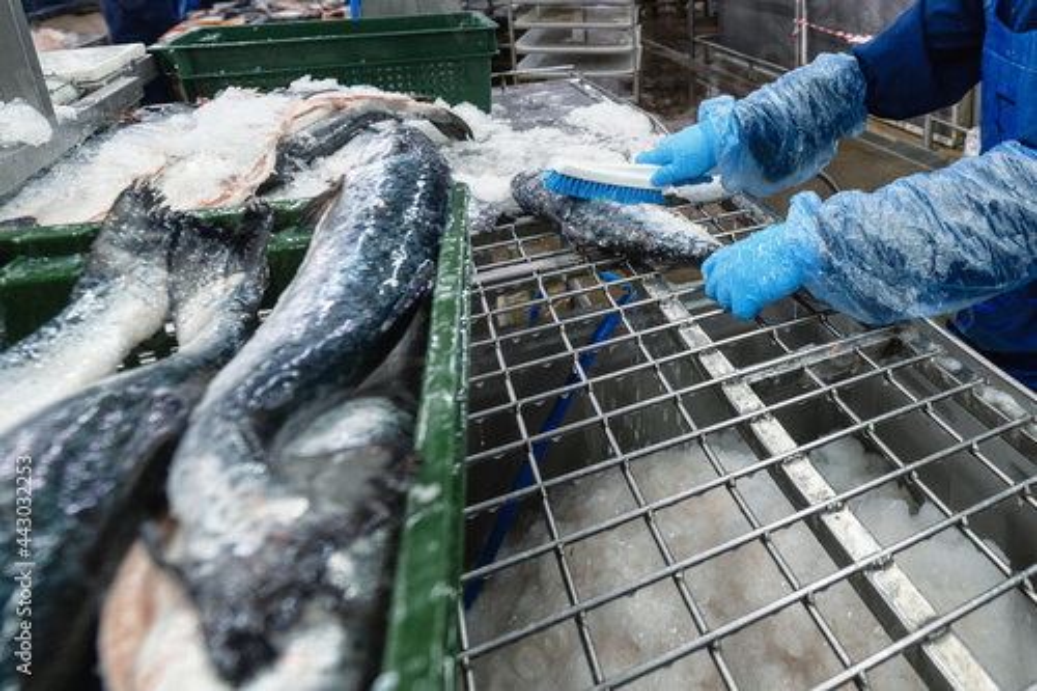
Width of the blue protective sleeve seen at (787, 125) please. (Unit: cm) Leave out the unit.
17.3
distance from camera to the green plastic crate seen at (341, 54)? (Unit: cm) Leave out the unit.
172.1
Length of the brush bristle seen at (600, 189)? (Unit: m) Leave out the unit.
0.187
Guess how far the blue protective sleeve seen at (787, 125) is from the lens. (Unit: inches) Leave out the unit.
52.7
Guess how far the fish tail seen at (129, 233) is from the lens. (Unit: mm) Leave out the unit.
837
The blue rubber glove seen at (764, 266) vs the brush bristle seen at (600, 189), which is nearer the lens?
blue rubber glove
